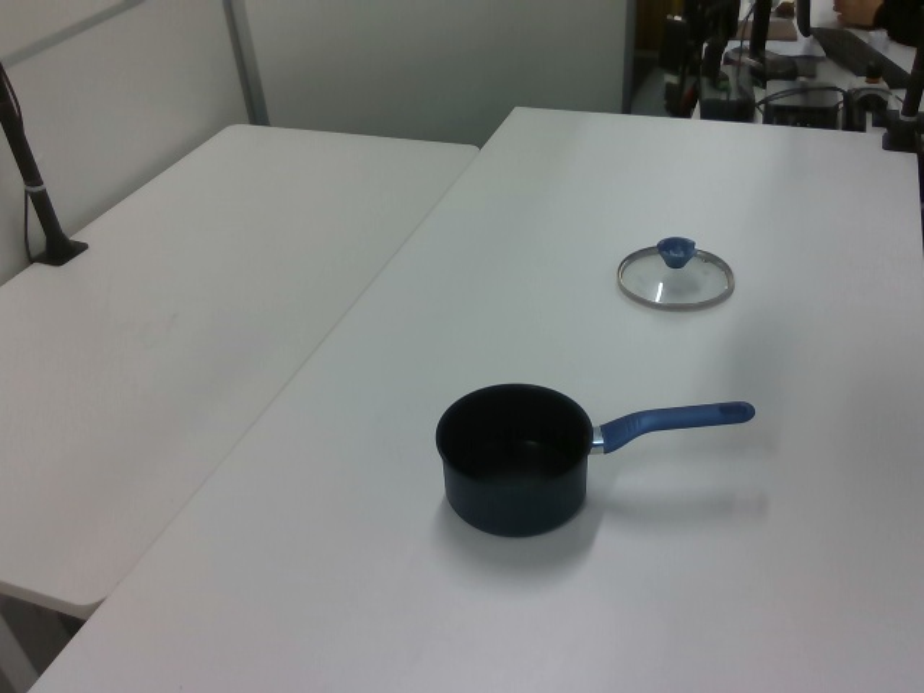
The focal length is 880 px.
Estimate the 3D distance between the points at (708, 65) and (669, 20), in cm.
14.1
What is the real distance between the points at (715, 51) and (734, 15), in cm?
4.6
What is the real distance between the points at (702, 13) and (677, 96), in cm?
9.6
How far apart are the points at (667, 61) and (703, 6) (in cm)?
7.1
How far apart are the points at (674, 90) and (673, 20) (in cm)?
8.4
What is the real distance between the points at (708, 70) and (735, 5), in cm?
8.3
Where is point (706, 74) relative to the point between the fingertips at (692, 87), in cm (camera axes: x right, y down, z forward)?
2.5, -2.4, 2.6
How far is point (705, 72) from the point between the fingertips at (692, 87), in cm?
4.4
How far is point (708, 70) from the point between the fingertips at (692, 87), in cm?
4.4
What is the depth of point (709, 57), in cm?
110.9
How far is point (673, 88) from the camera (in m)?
1.052
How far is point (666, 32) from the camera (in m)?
1.007
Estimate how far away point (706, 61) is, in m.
1.115
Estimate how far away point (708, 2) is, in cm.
99.6
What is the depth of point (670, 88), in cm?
105.4
